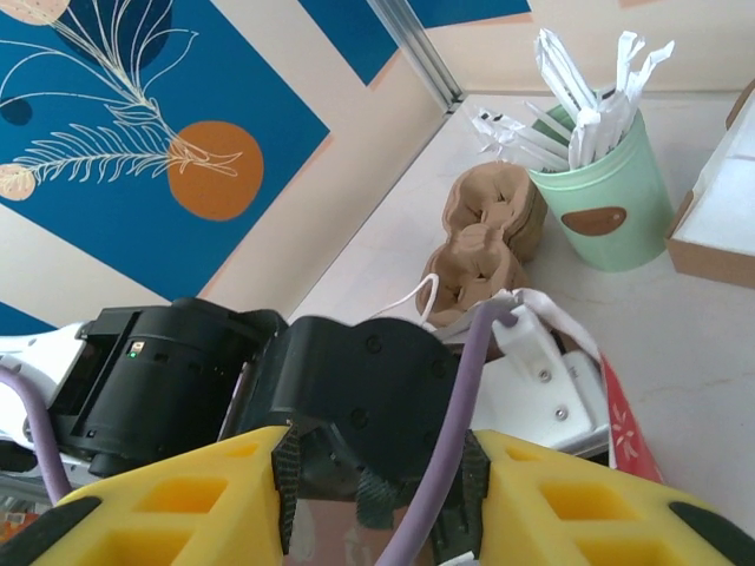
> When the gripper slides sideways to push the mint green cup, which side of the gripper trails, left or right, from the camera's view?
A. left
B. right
A
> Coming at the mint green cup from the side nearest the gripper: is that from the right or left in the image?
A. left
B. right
A
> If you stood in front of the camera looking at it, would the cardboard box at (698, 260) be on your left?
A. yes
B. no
A
